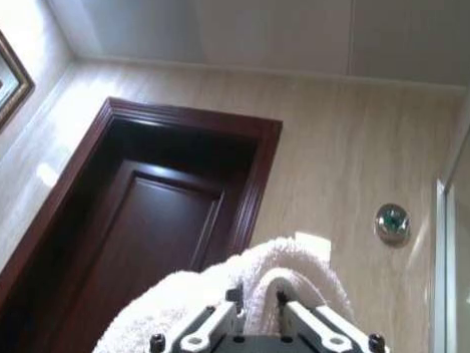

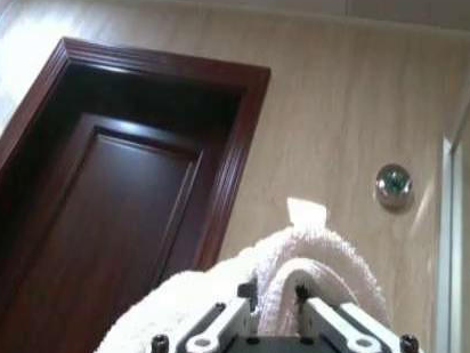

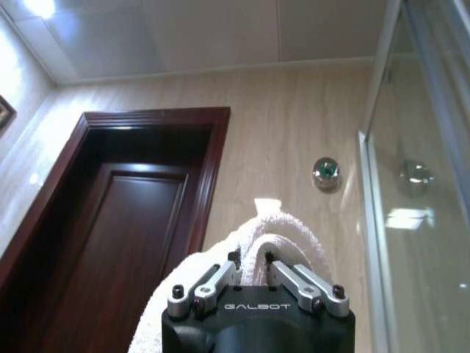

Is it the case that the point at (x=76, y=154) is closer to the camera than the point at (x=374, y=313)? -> No
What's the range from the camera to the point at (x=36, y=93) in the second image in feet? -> I'd estimate 4.3 ft.
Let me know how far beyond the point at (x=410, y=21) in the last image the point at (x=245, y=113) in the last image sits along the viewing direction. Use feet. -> Approximately 1.8 ft.
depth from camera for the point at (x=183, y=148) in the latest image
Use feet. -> Its depth is about 3.7 ft.
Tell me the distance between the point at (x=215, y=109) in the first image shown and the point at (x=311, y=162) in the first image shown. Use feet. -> About 1.5 ft.
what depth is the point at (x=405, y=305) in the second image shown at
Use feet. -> Estimated at 2.7 ft.
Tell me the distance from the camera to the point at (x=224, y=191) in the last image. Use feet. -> Close to 2.9 ft.
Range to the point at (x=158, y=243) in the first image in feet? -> 3.9 ft from the camera.
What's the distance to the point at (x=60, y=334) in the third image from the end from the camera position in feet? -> It's roughly 3.6 ft from the lens.
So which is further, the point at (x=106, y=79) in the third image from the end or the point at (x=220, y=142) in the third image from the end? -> That would be the point at (x=106, y=79) in the third image from the end.
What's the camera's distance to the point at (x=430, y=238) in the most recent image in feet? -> It's 1.5 ft away.
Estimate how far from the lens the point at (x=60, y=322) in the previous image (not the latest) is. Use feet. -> Looks like 3.4 ft.
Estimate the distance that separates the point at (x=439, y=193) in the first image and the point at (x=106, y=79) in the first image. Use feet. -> The distance is about 4.8 ft.
